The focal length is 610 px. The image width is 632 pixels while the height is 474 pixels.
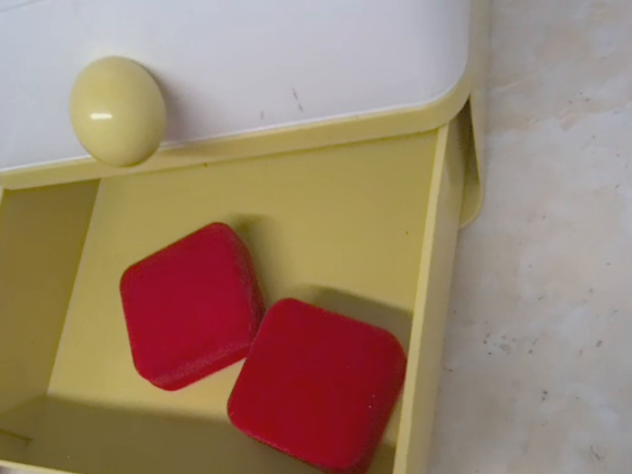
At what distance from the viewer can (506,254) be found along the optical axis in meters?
0.248

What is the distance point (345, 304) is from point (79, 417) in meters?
0.136

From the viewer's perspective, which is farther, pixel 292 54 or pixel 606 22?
pixel 606 22

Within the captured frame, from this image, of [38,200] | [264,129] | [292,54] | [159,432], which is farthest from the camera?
[38,200]

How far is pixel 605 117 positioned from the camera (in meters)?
0.261

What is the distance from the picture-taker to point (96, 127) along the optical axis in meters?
0.189

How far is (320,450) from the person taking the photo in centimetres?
20.6

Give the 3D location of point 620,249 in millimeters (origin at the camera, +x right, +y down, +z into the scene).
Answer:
(113, 7, 235)

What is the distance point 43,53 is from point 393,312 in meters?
0.147

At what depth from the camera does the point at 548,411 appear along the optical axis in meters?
0.215

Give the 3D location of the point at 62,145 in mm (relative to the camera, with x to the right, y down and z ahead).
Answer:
(-96, -30, 239)

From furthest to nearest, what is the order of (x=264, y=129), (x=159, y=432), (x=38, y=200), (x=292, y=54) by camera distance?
1. (x=38, y=200)
2. (x=159, y=432)
3. (x=264, y=129)
4. (x=292, y=54)

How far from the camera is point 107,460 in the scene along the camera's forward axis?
0.841ft

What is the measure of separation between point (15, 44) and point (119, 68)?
1.30 inches

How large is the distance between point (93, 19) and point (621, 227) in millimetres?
193

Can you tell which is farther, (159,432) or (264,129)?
(159,432)

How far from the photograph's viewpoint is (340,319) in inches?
8.93

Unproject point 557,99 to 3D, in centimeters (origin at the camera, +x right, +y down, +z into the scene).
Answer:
(9.9, -4.9, 27.3)

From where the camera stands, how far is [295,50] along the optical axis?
18.7 centimetres

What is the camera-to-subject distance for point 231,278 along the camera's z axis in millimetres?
253

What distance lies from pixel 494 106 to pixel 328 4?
0.130 meters

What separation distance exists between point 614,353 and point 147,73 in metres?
0.180
